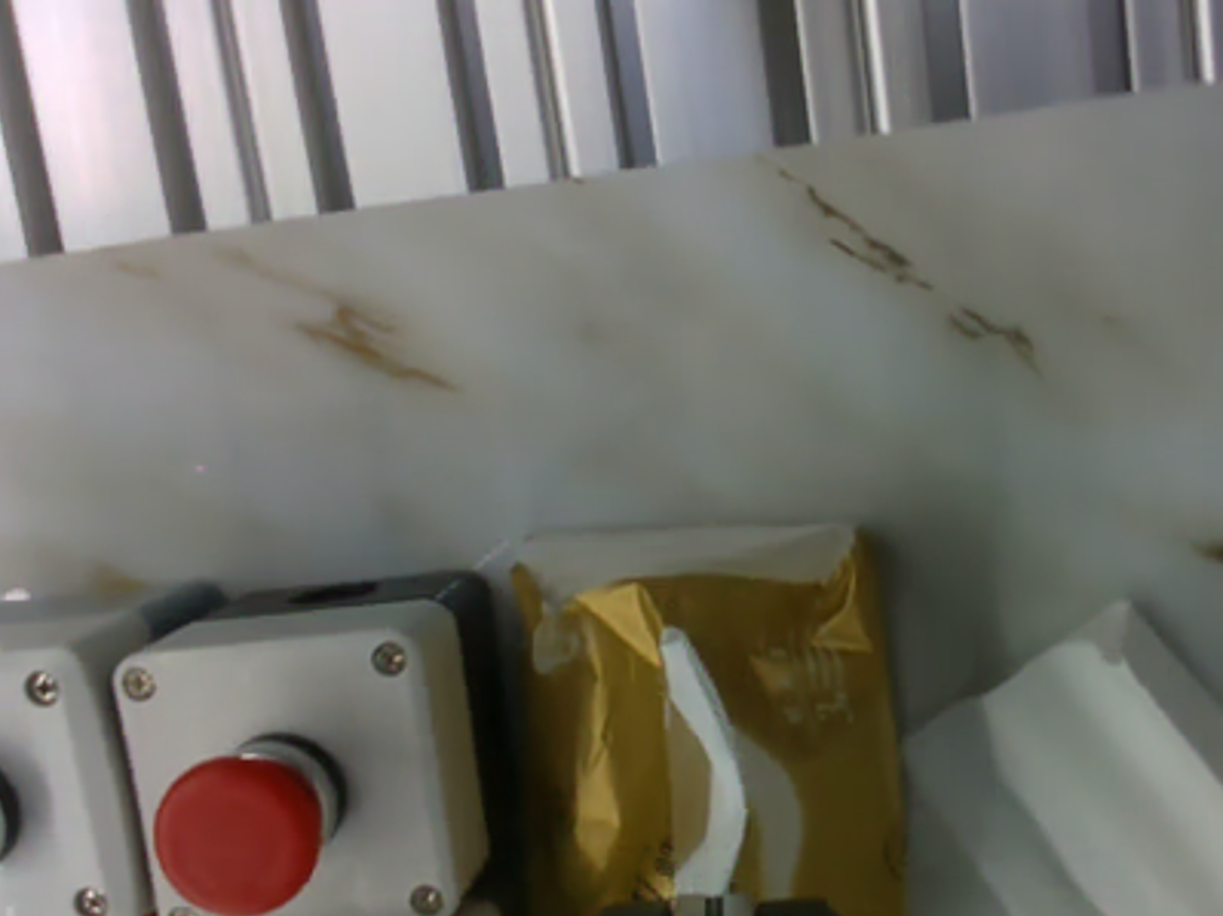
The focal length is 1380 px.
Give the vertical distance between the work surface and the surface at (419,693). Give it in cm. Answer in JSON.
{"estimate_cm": 6.4}
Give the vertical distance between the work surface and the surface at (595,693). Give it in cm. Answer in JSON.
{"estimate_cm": 6.5}
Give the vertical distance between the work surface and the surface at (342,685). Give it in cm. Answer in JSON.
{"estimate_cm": 6.6}
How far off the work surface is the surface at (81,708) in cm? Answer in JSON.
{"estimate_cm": 6.6}
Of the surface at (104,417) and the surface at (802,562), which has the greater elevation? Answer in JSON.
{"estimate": "surface at (802,562)"}
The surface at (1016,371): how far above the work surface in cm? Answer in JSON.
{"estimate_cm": 0.0}
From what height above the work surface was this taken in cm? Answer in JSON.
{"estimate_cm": 33.9}
